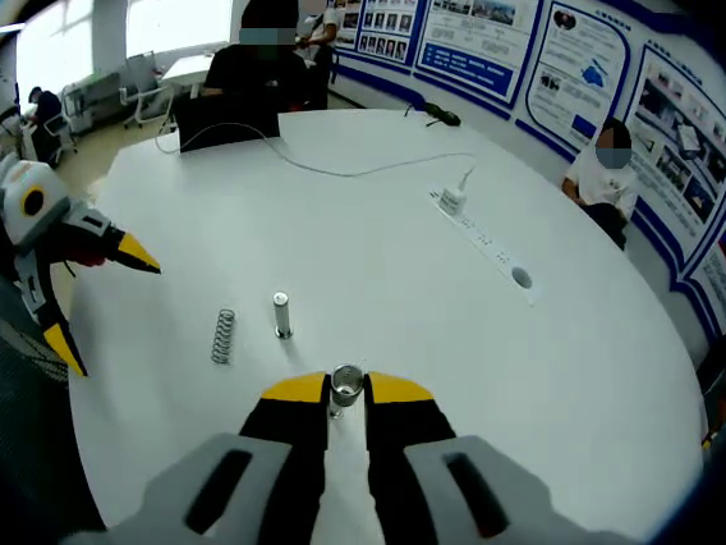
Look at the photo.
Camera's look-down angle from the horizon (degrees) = 49
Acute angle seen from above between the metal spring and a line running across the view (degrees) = 83
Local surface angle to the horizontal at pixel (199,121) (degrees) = 79
